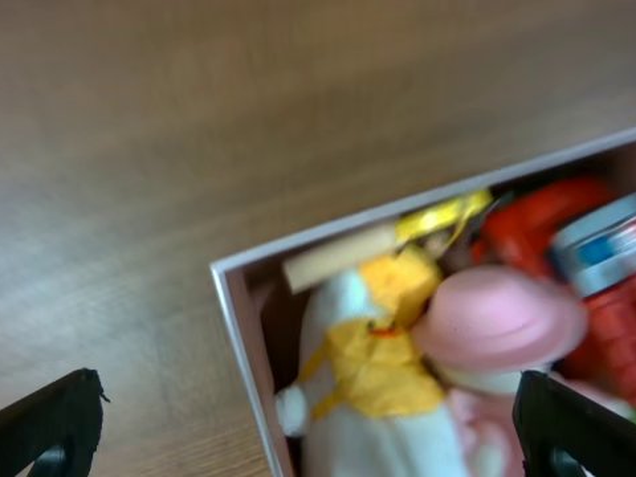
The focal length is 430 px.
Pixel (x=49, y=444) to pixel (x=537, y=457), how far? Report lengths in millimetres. Measured point to point, pixel (x=49, y=444) and pixel (x=537, y=457) are 94 millimetres apart.
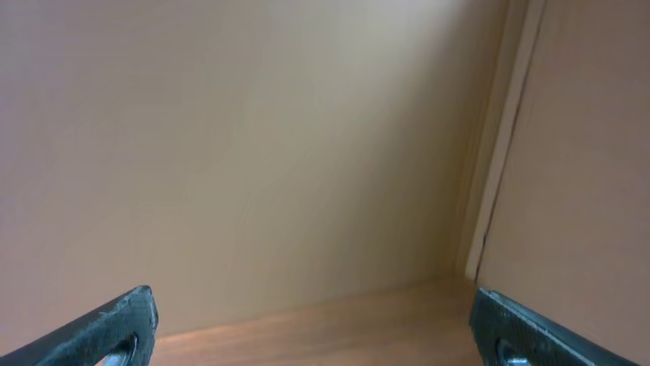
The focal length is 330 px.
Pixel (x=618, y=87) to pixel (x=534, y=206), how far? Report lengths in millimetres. Measured point to point, pixel (x=618, y=87) and pixel (x=534, y=206) are 235 millimetres apart.
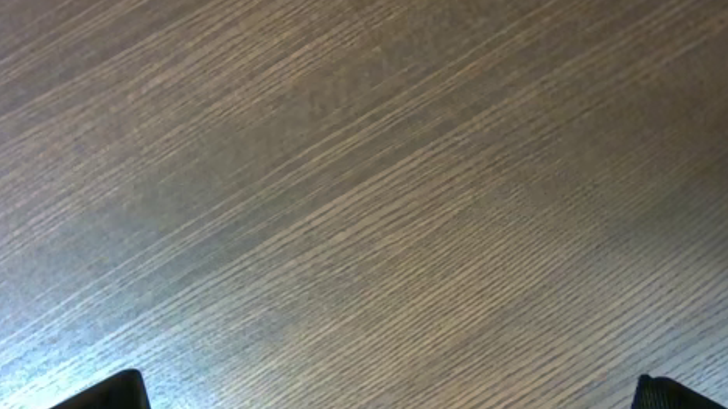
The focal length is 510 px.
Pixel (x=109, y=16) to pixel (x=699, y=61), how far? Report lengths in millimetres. Measured point to point, pixel (x=109, y=16) and pixel (x=699, y=61) are 298 millimetres apart.
